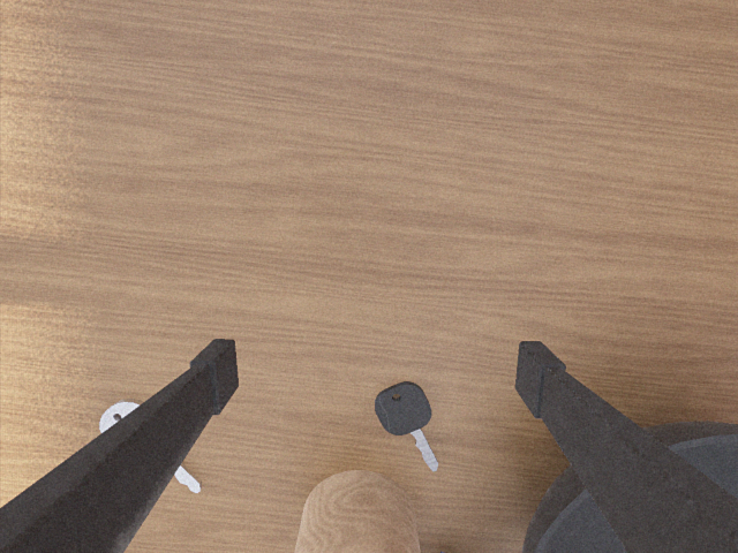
camera range to pixel (405, 416)	7.0 inches
deeper object, pixel (119, 40) vs pixel (641, 319)	pixel (641, 319)
the key @ (406, 415) to pixel (716, 211) straight line	6.1 inches
distance camera to the key @ (406, 415)	7.0 inches
3D distance between pixel (119, 40) and pixel (405, 416)	7.6 inches
